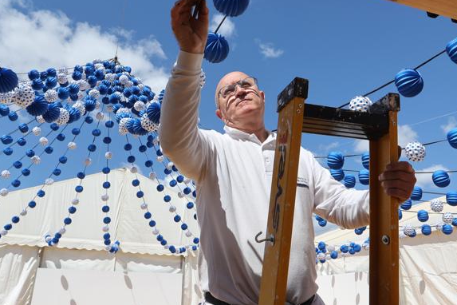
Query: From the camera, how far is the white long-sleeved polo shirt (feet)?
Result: The distance from the camera to the white long-sleeved polo shirt is 4.9 feet.
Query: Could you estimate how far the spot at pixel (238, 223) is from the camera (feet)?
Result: The camera sees the spot at pixel (238, 223) at a depth of 4.7 feet.
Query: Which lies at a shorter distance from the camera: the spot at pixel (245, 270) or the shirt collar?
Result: Of the spot at pixel (245, 270) and the shirt collar, the one in front from the camera's view is the spot at pixel (245, 270).
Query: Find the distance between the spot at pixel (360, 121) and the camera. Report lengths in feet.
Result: The depth of the spot at pixel (360, 121) is 4.5 feet.
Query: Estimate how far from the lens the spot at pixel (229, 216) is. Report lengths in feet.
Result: The distance between the lens and the spot at pixel (229, 216) is 4.8 feet.
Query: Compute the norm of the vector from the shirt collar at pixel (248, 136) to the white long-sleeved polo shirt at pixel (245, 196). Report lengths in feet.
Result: The segment joining the shirt collar at pixel (248, 136) and the white long-sleeved polo shirt at pixel (245, 196) has a length of 1.1 feet.
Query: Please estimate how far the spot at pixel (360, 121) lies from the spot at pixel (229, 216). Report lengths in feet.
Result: The spot at pixel (229, 216) lies at a distance from the spot at pixel (360, 121) of about 1.7 feet.
